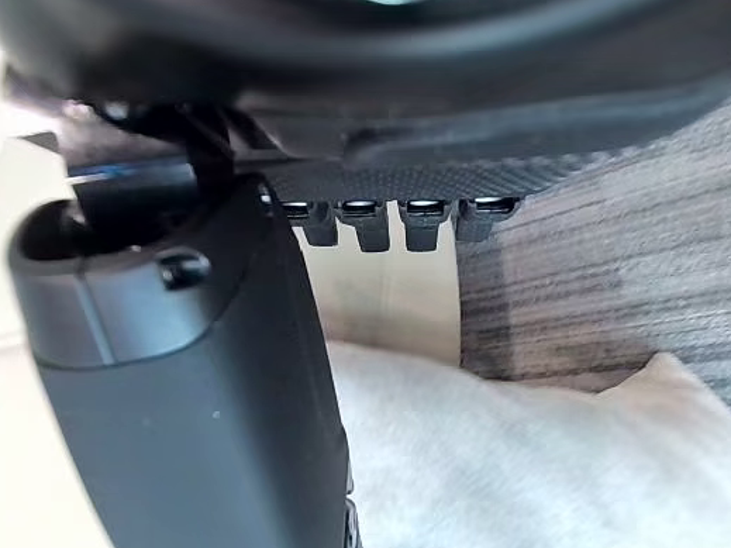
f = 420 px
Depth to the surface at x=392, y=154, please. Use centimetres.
6.0 cm.
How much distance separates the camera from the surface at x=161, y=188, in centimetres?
5.4 cm.
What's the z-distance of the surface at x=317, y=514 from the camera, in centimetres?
7.2 cm.
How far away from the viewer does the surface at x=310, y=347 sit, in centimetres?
7.7 cm.
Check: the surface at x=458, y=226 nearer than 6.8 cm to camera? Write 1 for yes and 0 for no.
0
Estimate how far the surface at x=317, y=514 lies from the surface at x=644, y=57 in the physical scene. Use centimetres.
8.0 cm.
